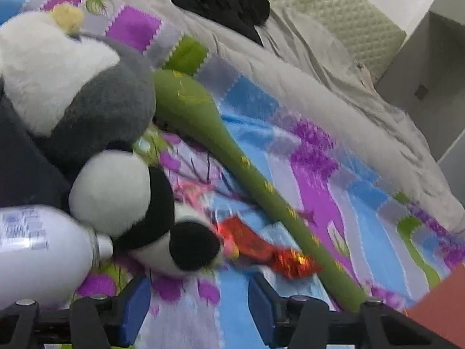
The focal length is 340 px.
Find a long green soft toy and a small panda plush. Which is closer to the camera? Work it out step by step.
Long green soft toy: at (187, 109), depth ≈ 38.1 cm
Small panda plush: at (122, 196), depth ≈ 20.9 cm
Depths: 20.9 < 38.1
Closer to the camera: small panda plush
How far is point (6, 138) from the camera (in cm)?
18.5
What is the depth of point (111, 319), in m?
0.098
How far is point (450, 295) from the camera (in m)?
0.265
